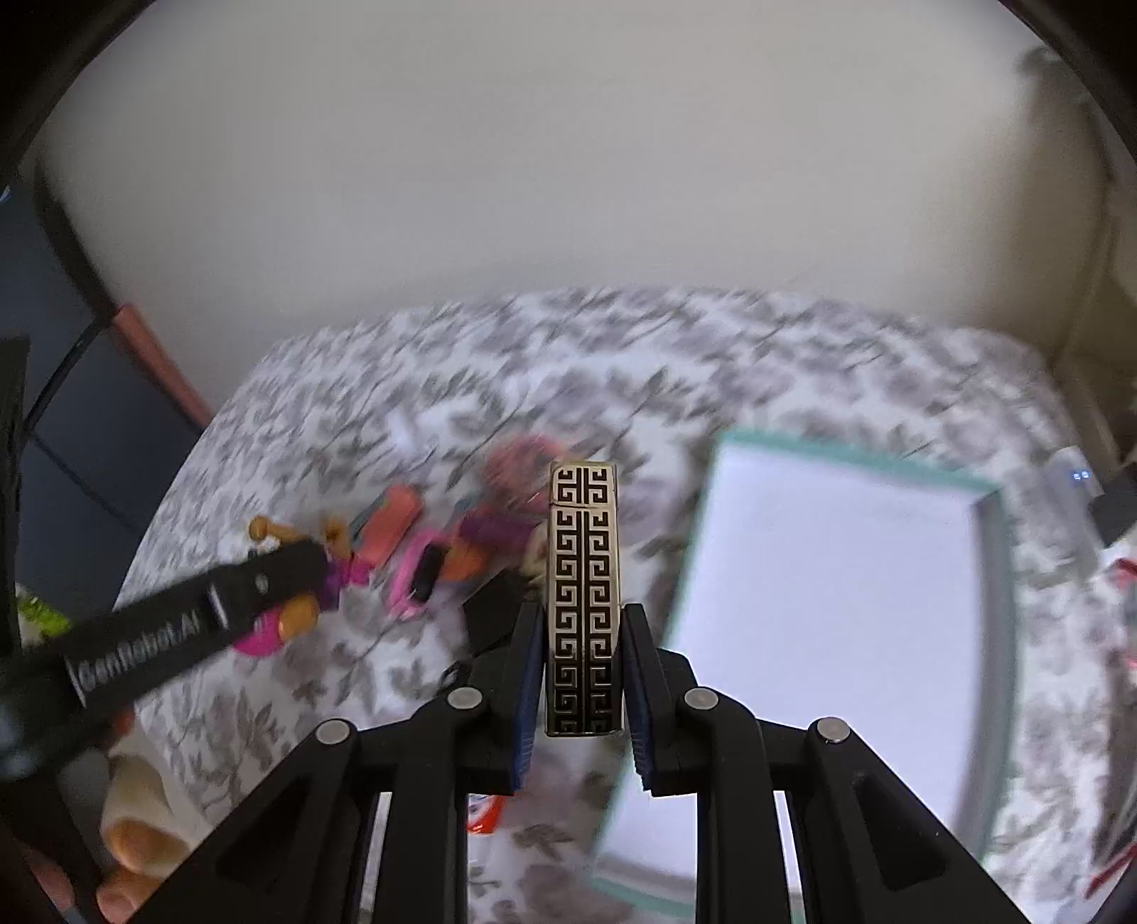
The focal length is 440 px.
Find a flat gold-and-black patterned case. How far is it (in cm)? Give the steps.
Position in the image: (584, 591)
Edges: (546, 599), (621, 599)
Apparent span = 621 - 546 = 75 px
Physical span ≈ 2.0 cm
Depth = focal length · physical span / apparent span = 440 · 2.0 / 75 = 11.7 cm
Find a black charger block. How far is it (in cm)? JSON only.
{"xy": [497, 605], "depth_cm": 24.0}
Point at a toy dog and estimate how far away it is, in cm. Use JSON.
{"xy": [284, 619], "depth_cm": 11.9}
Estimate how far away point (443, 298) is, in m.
0.570
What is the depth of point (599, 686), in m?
0.107
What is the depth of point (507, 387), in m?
0.405
